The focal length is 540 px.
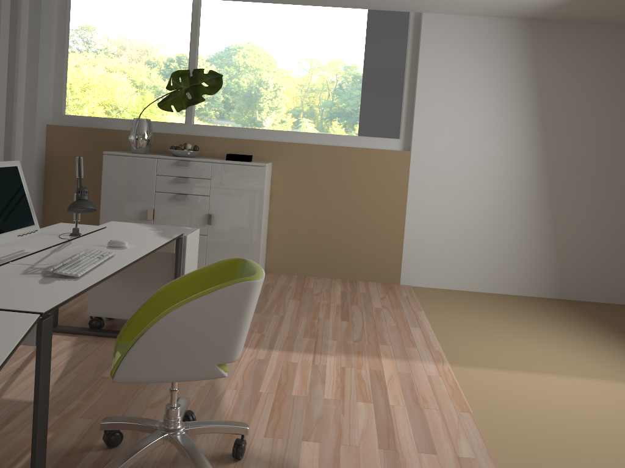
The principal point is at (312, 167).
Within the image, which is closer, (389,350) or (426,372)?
(426,372)

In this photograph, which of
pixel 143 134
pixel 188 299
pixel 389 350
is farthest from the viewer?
pixel 143 134

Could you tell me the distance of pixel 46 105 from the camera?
17.4ft

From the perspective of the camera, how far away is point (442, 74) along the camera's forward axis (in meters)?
5.12

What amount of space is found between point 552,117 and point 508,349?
239cm

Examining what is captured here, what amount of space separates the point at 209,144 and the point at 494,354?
315 centimetres

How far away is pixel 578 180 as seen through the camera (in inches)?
201

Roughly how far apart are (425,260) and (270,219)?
61.2 inches

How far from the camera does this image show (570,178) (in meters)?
5.10

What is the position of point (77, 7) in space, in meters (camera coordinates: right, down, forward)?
(-2.36, -1.61, 5.39)

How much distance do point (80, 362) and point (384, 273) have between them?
2994 millimetres

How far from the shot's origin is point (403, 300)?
470cm

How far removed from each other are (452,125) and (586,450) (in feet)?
10.3

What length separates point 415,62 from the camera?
17.1 feet

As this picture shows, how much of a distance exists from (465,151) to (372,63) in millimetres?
1243

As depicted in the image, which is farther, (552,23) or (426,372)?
(552,23)

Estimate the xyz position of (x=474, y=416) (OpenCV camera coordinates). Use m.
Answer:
(0.82, 1.27, 2.73)

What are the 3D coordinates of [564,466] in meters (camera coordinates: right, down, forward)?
(1.10, 1.31, 2.35)

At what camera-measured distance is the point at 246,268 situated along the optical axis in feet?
7.39

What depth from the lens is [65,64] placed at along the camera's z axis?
17.8 feet

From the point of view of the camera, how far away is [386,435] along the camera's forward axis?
2493 millimetres

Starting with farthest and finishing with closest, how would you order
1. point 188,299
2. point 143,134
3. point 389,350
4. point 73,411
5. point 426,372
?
point 143,134, point 389,350, point 426,372, point 73,411, point 188,299
